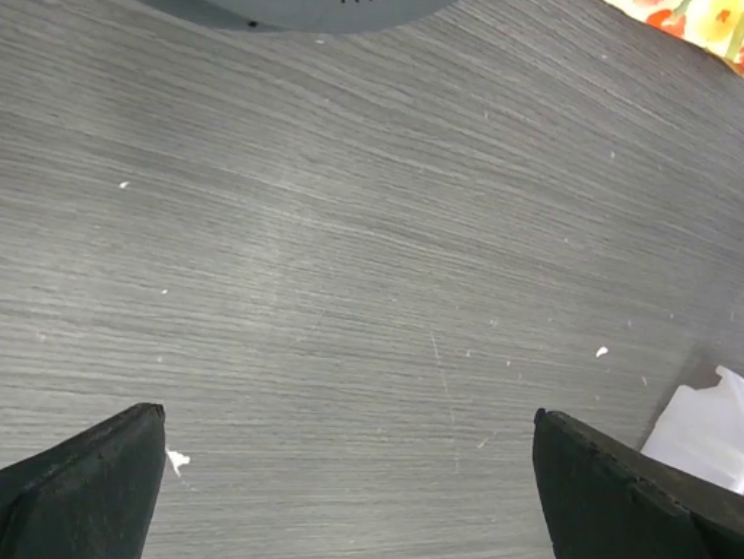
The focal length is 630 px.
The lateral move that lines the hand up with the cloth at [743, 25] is 19.7 cm right.
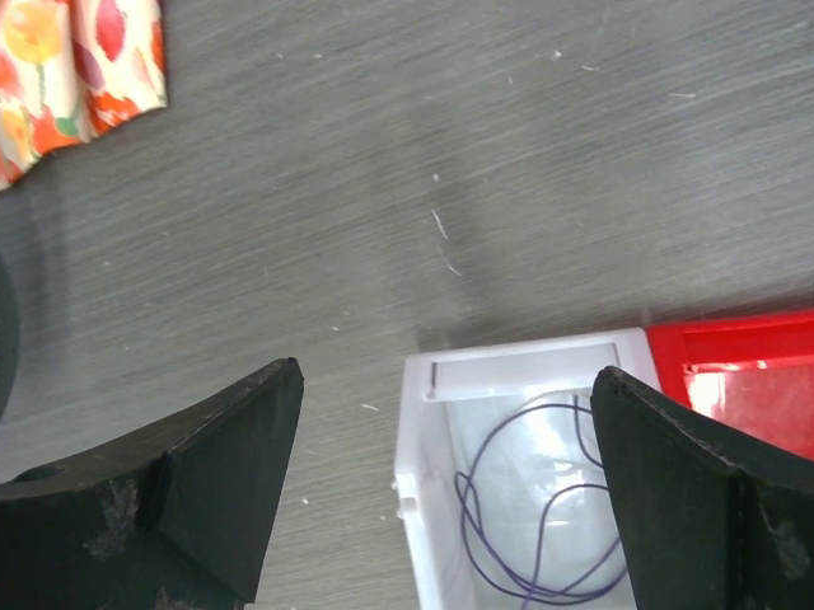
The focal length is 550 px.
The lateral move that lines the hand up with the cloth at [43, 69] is 20.3 cm left.
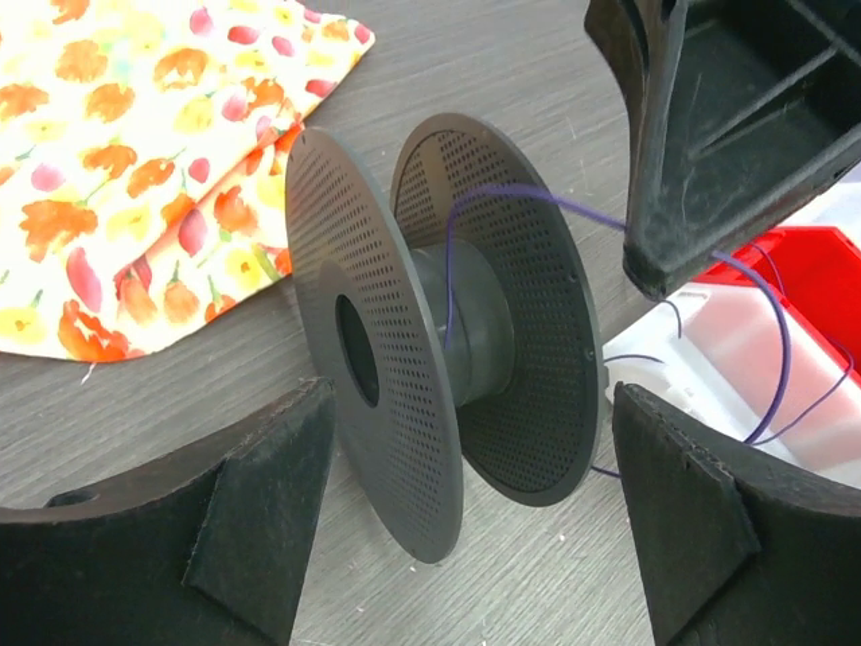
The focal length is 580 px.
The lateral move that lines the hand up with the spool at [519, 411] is 2.0 cm right.
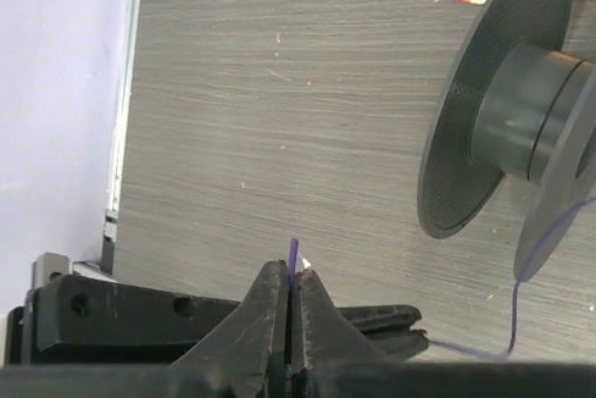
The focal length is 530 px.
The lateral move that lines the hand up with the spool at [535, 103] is 13.7 cm right.
